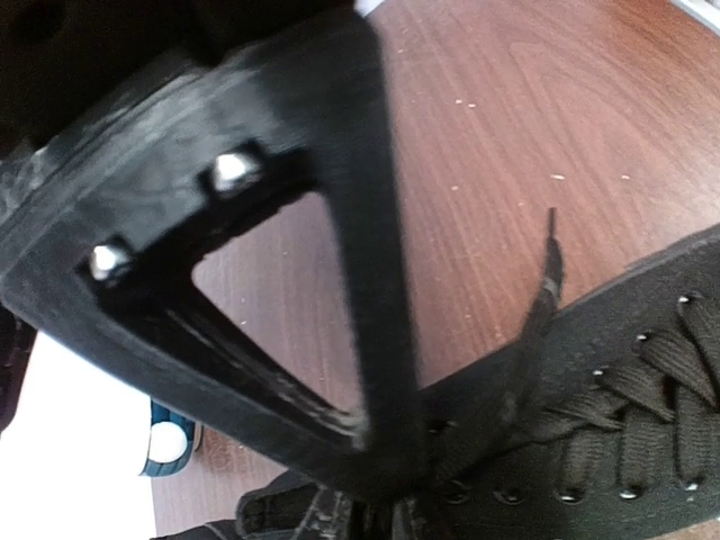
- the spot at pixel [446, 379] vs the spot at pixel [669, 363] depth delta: 63 millimeters.
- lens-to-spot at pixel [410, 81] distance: 251 millimeters.
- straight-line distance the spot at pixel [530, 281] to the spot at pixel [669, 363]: 85 millimeters.
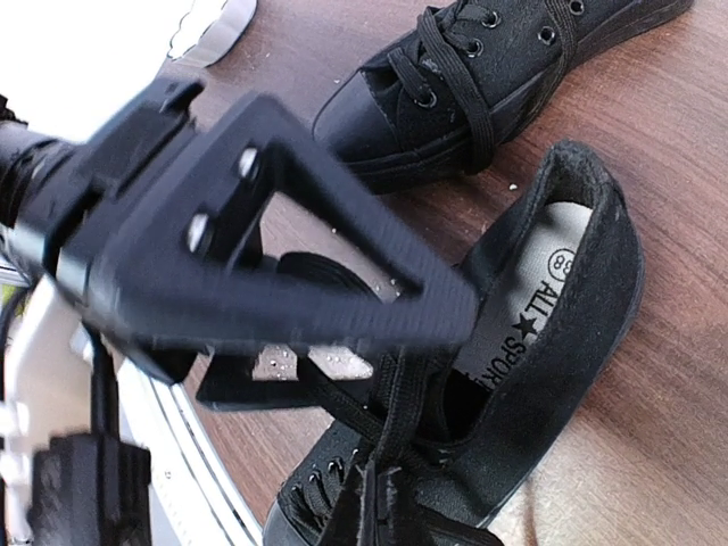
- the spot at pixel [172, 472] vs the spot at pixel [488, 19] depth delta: 160 millimeters.
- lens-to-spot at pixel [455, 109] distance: 156 millimeters.
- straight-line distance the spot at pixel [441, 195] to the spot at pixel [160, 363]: 153 millimeters.
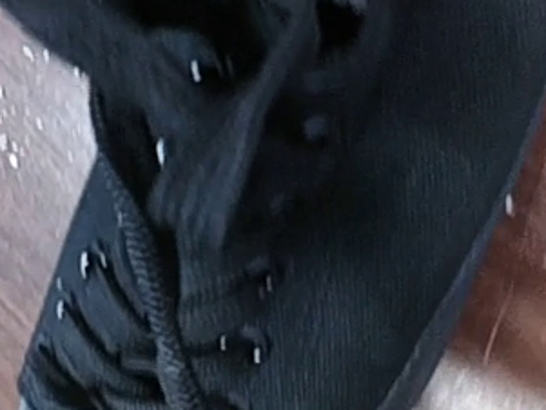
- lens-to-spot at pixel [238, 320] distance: 109 millimeters.
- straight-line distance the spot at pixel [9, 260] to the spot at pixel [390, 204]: 148 millimeters.
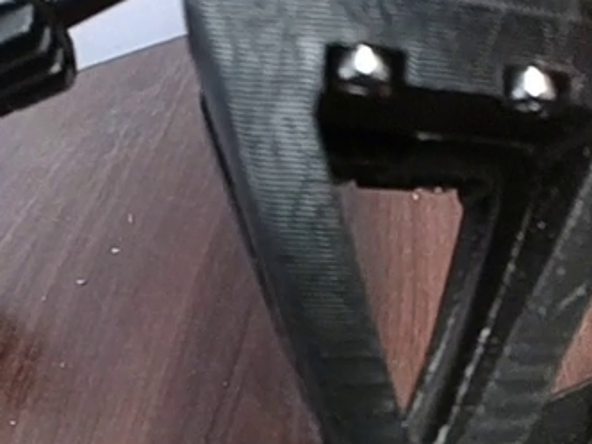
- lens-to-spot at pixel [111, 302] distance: 286 millimeters.
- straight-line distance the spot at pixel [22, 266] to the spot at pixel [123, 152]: 101 millimeters.
